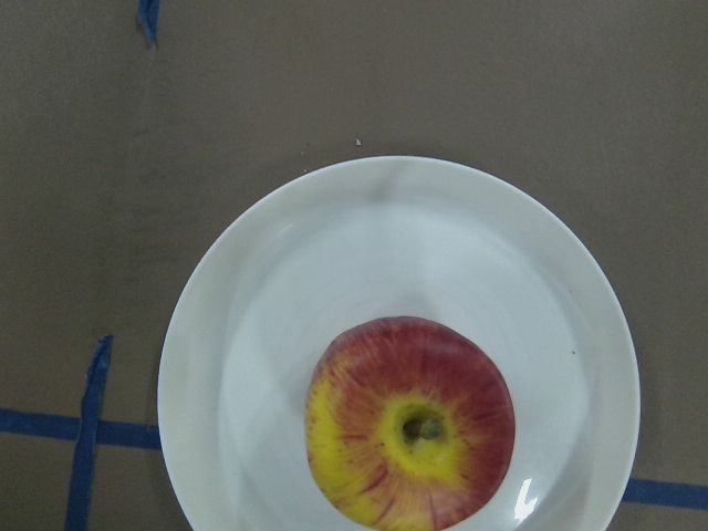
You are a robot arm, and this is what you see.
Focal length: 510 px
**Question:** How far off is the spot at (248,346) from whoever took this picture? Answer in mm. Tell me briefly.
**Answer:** 209 mm, roughly.

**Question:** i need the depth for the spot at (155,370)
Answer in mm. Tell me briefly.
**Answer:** About 216 mm.

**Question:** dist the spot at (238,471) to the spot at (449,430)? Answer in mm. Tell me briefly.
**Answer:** About 95 mm, straight-line.

